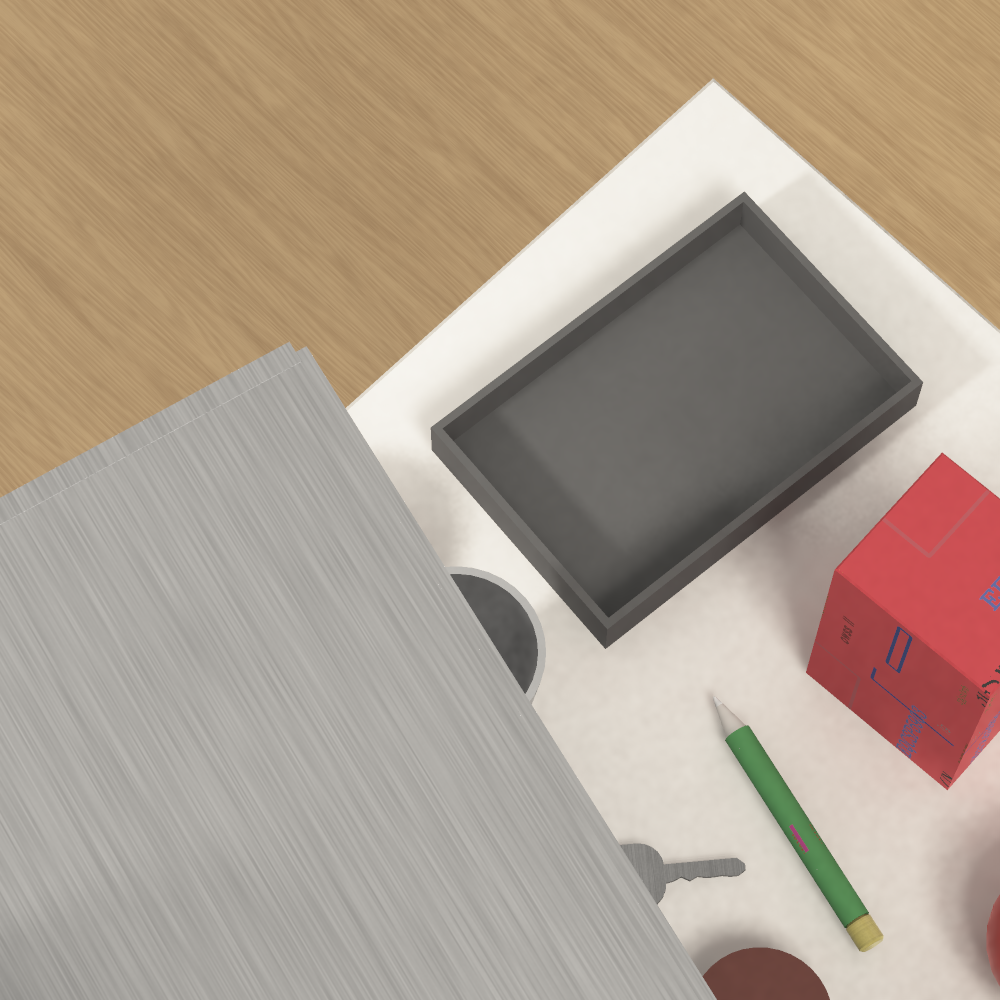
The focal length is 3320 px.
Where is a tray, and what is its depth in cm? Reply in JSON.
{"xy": [675, 418], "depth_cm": 136.3}
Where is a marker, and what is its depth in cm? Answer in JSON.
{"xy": [799, 831], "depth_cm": 129.2}
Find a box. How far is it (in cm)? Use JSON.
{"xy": [921, 623], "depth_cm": 120.4}
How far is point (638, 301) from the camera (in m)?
1.382
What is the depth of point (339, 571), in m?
0.895
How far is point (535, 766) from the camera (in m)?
0.875
